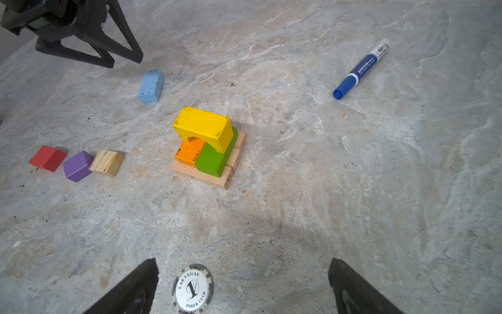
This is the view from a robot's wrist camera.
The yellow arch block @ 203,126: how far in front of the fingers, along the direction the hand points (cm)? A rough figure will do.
12 centimetres
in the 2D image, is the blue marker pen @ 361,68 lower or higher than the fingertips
higher
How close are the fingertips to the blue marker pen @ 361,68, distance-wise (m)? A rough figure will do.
0.30 metres
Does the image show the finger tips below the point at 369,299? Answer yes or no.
no
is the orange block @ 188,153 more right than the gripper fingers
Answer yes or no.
no
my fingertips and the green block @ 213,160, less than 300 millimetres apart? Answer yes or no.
yes
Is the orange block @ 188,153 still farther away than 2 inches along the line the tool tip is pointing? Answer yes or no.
yes
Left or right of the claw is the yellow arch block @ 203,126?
left
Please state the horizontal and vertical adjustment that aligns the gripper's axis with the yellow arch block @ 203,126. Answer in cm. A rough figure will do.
4 centimetres left, 4 centimetres up
